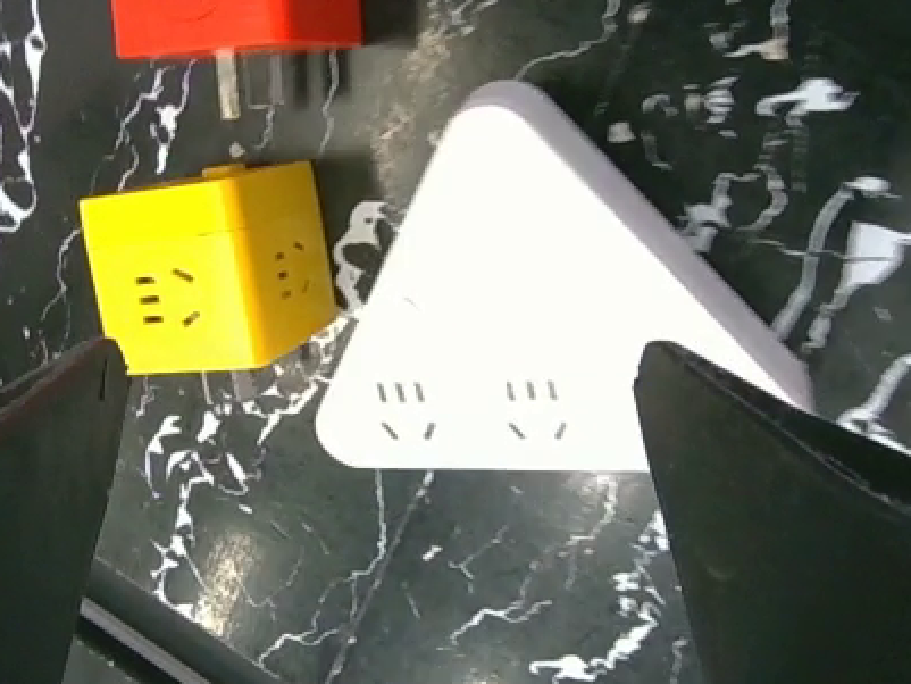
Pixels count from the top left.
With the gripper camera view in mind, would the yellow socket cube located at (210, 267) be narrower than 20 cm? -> Yes.
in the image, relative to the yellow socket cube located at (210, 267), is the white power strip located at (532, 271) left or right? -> Right.
